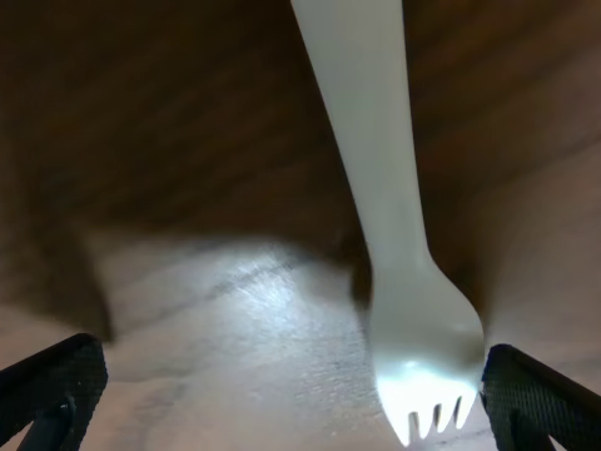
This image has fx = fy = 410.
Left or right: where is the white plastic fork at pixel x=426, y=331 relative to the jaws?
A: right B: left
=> A: right
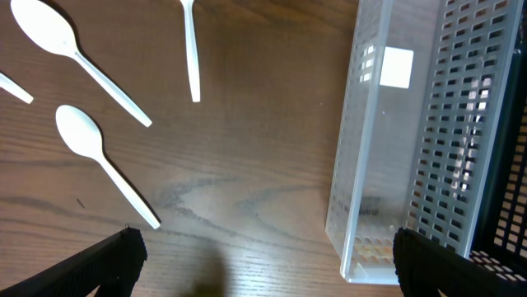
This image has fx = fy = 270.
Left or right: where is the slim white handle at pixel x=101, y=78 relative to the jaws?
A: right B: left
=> B: left
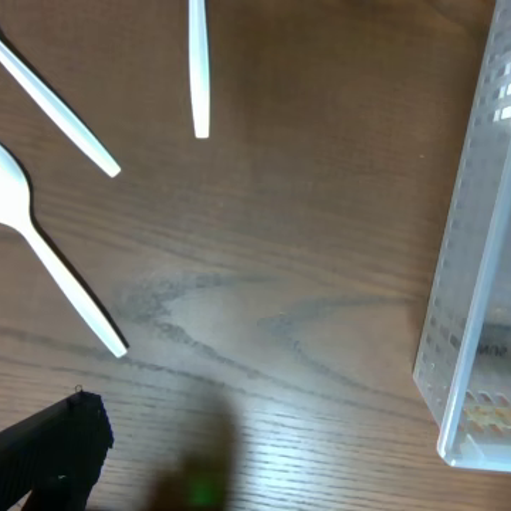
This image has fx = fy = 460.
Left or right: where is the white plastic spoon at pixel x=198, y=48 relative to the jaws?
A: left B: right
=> A: left
